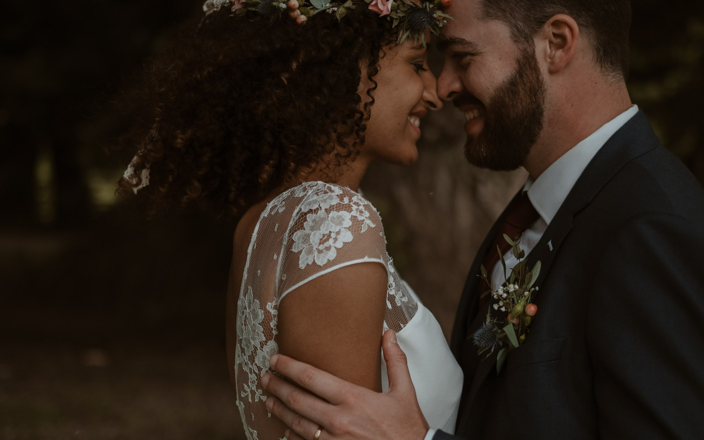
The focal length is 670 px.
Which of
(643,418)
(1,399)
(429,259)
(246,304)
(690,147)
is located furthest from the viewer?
(690,147)

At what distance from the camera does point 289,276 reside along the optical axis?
176 cm

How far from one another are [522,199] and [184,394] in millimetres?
5236

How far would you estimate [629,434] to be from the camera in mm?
1643

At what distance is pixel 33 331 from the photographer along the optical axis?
29.8ft

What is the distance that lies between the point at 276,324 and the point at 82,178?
16598mm

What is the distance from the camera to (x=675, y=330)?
160 centimetres

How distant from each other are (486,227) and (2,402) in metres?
4.96

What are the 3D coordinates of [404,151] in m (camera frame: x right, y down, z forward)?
(0.18, -0.24, 2.38)

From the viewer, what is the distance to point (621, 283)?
170 centimetres

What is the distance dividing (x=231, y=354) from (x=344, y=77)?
1.06m

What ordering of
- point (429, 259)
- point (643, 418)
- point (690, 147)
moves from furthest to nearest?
point (690, 147) → point (429, 259) → point (643, 418)

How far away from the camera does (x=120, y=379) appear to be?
723cm

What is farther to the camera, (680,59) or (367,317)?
(680,59)

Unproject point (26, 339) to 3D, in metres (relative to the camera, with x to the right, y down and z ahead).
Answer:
(-4.31, 1.59, 8.71)

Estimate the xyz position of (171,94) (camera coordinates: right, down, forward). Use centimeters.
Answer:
(-63, -44, 233)

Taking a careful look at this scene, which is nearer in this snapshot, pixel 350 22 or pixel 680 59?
pixel 350 22

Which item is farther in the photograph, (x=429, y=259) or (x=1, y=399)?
(x=1, y=399)

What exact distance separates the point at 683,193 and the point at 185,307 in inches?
303

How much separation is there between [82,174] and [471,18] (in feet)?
52.2

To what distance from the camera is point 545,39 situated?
93.1 inches

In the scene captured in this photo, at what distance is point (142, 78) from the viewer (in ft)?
8.60

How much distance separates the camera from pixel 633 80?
7.52 m
